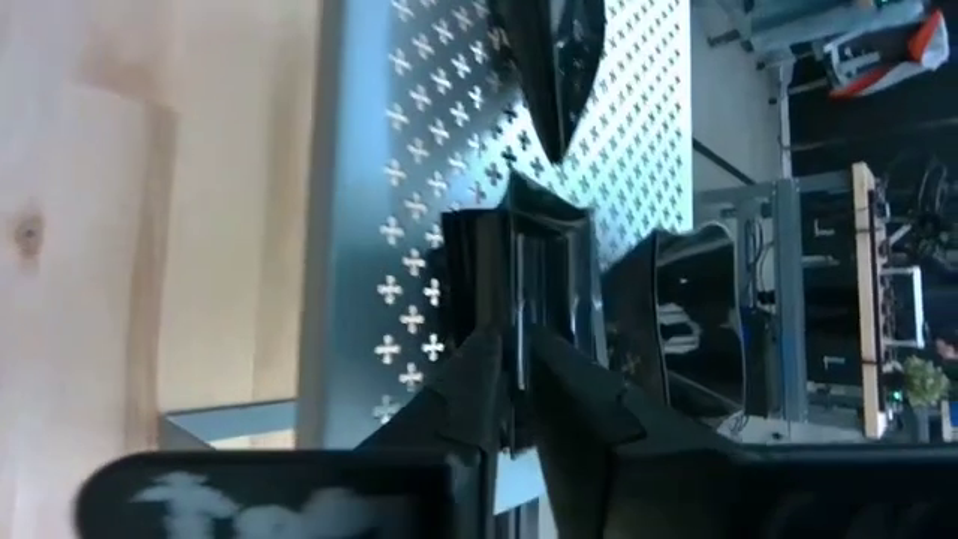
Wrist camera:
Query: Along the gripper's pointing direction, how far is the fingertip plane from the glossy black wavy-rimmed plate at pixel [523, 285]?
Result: 28mm
